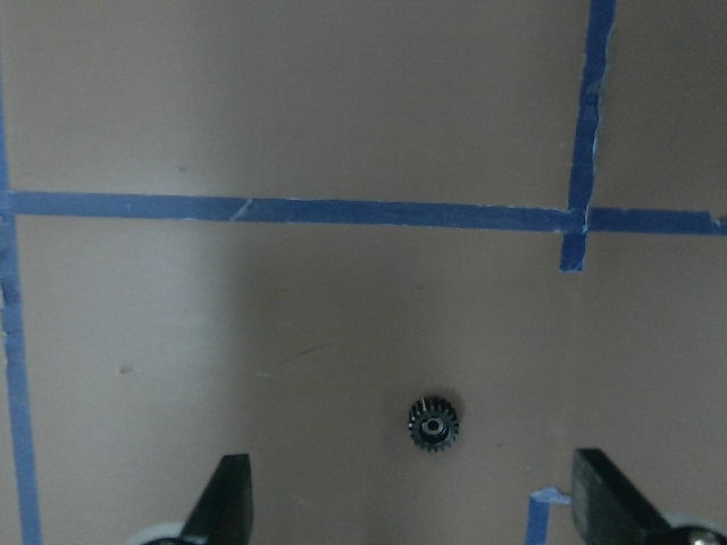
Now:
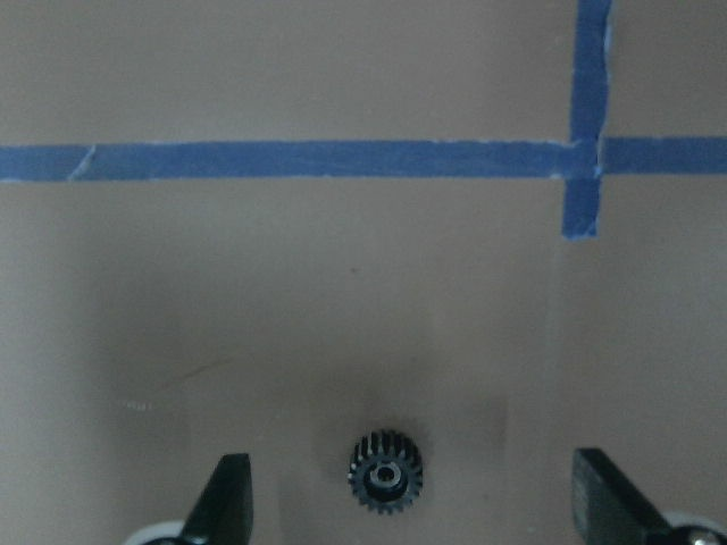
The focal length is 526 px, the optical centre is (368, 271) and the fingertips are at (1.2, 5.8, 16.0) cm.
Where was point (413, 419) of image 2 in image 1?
[453, 389]
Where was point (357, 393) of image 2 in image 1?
[415, 369]
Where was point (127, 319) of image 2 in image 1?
[262, 315]
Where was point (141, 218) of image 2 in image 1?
[278, 248]
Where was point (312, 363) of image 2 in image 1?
[386, 348]
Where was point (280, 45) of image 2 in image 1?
[379, 139]
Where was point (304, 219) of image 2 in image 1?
[388, 252]
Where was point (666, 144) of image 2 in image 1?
[630, 213]
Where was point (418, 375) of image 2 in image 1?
[458, 359]
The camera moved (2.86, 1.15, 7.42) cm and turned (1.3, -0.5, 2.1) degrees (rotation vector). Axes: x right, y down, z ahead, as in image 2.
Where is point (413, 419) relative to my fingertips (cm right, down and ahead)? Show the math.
In image 1: (453, 389)
Lens distortion: small
With the camera's turn undone = (453, 389) rotated by (-1.3, 0.5, -2.1) degrees = (463, 398)
Disparity in x = 463 - 413 = 50 px
Pixels from centre = 463 - 368 = 95 px
Depth = (focal length * move right - pixels from centre * move ahead) / disparity = (526 * 2.86 - 95 * 7.42) / 50 = (1504.36 - 704.9) / 50 = 799.46 / 50 = 16.0 cm
Right of the camera = (x - centre x) * depth / focal length = (413 - 368) * 16.0 / 526 = 1.4 cm
Down from the camera = (y - centre y) * depth / focal length = (419 - 271) * 16.0 / 526 = 4.5 cm
Offset = (right, down, depth) - fingertips = (1.4, 4.5, 16.0) - (1.2, 5.8, 16.0) = (0.2, -1.3, 0.0) cm
If I closed now, would that point be between the fingertips? maybe
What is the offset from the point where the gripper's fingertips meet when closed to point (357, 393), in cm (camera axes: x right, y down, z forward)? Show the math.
In image 1: (415, 369)
Lens distortion: small
With the camera's turn undone = (415, 369) rotated by (-1.3, 0.5, -2.1) degrees = (424, 380)
Disparity in x = 424 - 357 = 67 px
Pixels from centre = 424 - 368 = 56 px
Depth = (focal length * move right - pixels from centre * move ahead) / disparity = (526 * 2.86 - 56 * 7.42) / 67 = (1504.36 - 415.52) / 67 = 1088.84 / 67 = 16.3 cm
Right of the camera = (x - centre x) * depth / focal length = (357 - 368) * 16.3 / 526 = -0.3 cm
Down from the camera = (y - centre y) * depth / focal length = (393 - 271) * 16.3 / 526 = 3.8 cm
Offset = (right, down, depth) - fingertips = (-0.3, 3.8, 16.3) - (1.2, 5.8, 16.0) = (-1.5, -2.0, 0.3) cm
If I closed now, would that point be between the fingertips? no
